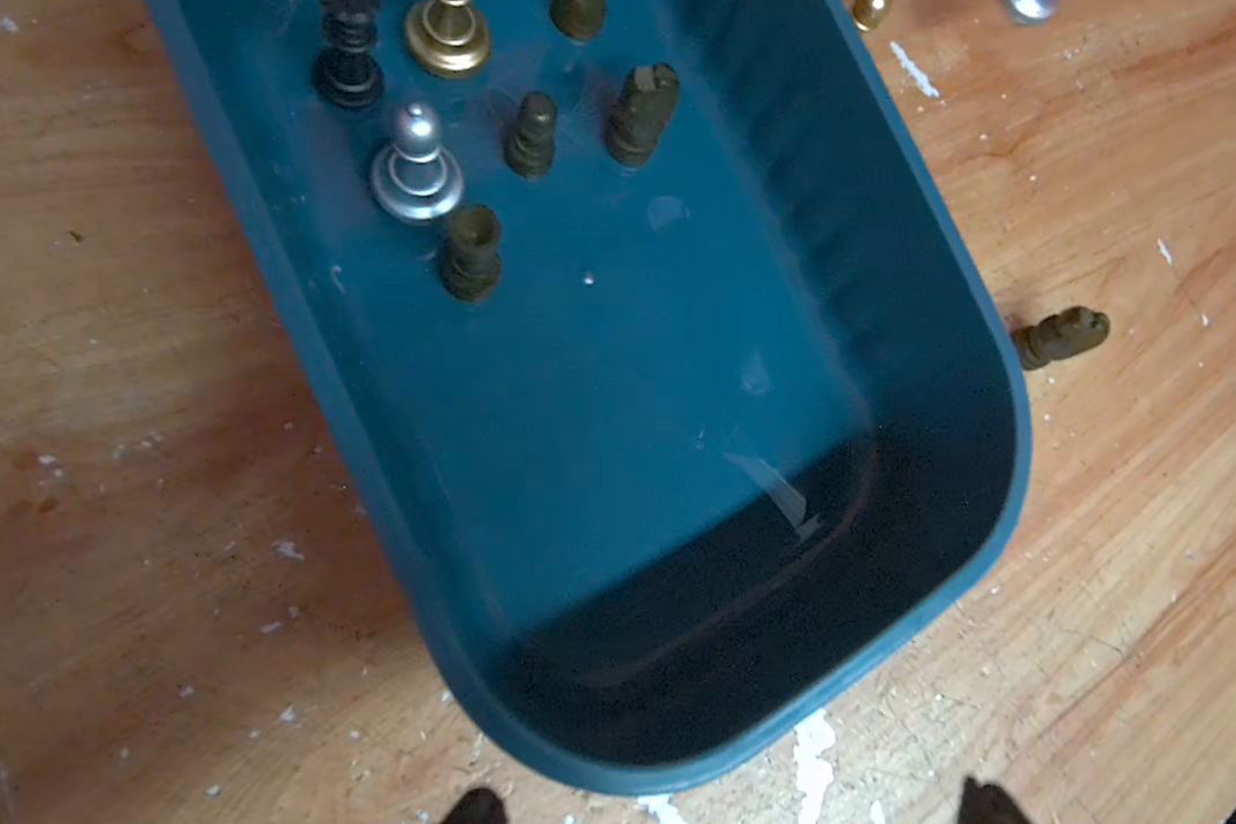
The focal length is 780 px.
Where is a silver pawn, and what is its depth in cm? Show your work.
Location: (414, 178)
Edge pixels: (389, 121), (434, 219)
Size in pixels = sqrt((434 - 389)^2 + (219 - 121)^2) = 108 px
Actual size: about 3.1 cm
Depth = focal length * actual size / size in pixels = 780 * 3.1 / 108 = 22.4 cm
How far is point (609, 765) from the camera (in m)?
0.155
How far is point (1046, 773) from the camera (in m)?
0.266
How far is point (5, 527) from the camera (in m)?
0.182
